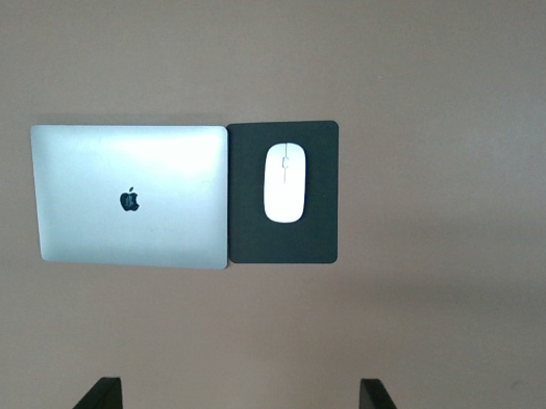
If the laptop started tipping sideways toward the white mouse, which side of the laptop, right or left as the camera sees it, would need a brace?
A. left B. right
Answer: B
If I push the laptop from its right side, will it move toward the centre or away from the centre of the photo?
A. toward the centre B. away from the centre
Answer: B
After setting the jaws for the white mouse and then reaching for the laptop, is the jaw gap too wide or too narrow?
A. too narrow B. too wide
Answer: A
